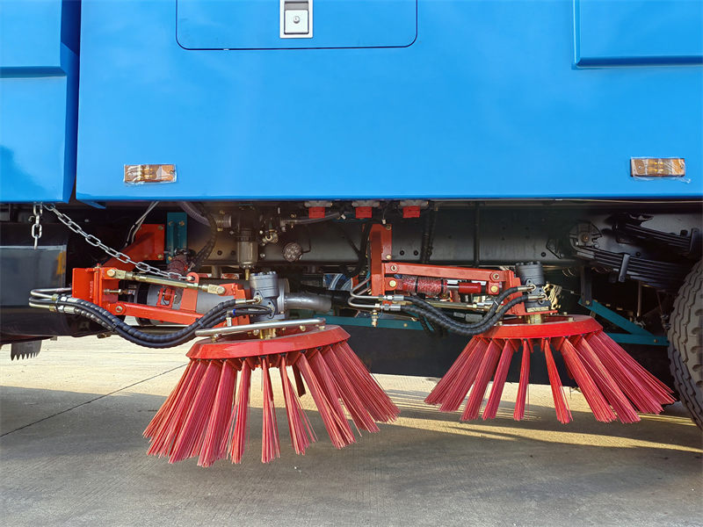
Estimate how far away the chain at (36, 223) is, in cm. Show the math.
Opposite edges: (37, 204), (36, 249)
Physical size ≈ 13.7 cm
Apparent size = √((37 - 36)² + (249 - 204)²) = 45 px
Focal length ≈ 550 px
Depth = focal length × physical size / apparent size = 550 × 13.7 / 45 = 167.4 cm
